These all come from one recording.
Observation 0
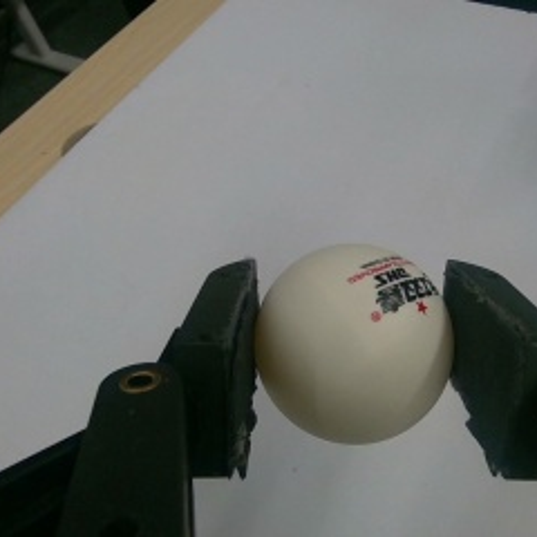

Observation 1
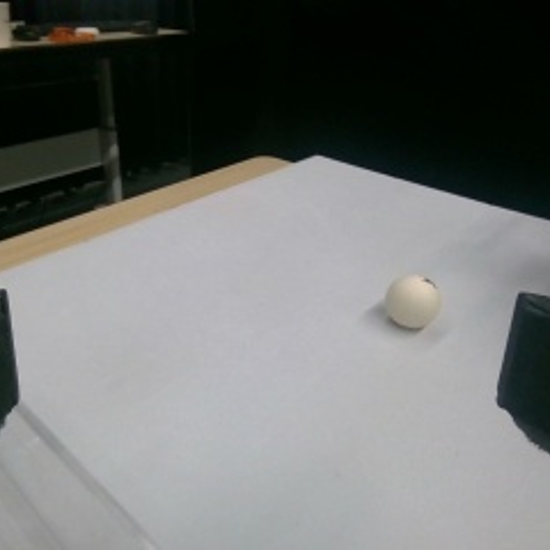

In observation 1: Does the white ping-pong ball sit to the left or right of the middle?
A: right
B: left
A
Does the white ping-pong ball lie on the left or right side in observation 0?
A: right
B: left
A
